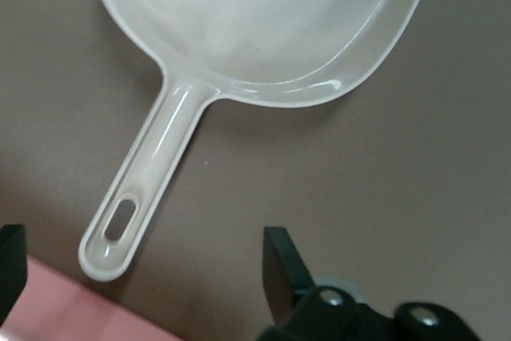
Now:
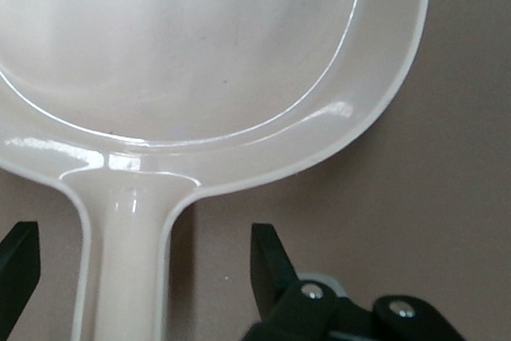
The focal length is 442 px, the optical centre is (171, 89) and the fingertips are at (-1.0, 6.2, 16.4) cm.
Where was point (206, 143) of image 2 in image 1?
[233, 83]
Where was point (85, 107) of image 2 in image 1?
[169, 27]
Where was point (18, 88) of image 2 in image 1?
[135, 0]
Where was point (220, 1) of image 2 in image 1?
[277, 3]
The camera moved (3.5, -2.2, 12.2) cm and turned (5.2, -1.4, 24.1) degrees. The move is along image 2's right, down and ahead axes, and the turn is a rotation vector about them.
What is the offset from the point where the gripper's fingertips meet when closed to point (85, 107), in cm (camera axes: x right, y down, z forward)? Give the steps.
Match in image 1: (169, 27)
Lens distortion: small
Without the rotation = (169, 27) rotated by (-5.2, 1.4, -24.1) degrees = (163, 70)
Disparity in x = 163 - 85 = 78 px
Pixels from centre = 163 - 171 = -8 px
Depth = (focal length * move right - pixels from centre * move ahead) / disparity = (442 * 3.5 - (-8) * 12.2) / 78 = (1547 - (-97.6)) / 78 = 1644.6 / 78 = 21.1 cm
Right of the camera = (x - centre x) * depth / focal length = (85 - 171) * 21.1 / 442 = -4.1 cm
Down from the camera = (y - centre y) * depth / focal length = (107 - 89) * 21.1 / 442 = 0.9 cm
Offset = (right, down, depth) - fingertips = (-4.1, 0.9, 21.1) - (-1.0, 6.2, 16.4) = (-3.1, -5.3, 4.7) cm
Between the fingers? no
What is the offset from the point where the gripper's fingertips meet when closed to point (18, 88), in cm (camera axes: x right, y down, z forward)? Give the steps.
Match in image 1: (135, 0)
Lens distortion: small
Without the rotation = (135, 0) rotated by (-5.2, 1.4, -24.1) degrees = (121, 60)
Disparity in x = 121 - 18 = 103 px
Pixels from centre = 121 - 171 = -50 px
Depth = (focal length * move right - pixels from centre * move ahead) / disparity = (442 * 3.5 - (-50) * 12.2) / 103 = (1547 - (-610)) / 103 = 2157 / 103 = 20.9 cm
Right of the camera = (x - centre x) * depth / focal length = (18 - 171) * 20.9 / 442 = -7.2 cm
Down from the camera = (y - centre y) * depth / focal length = (88 - 89) * 20.9 / 442 = 0.0 cm
Offset = (right, down, depth) - fingertips = (-7.2, 0.0, 20.9) - (-1.0, 6.2, 16.4) = (-6.2, -6.2, 4.5) cm
Between the fingers? no
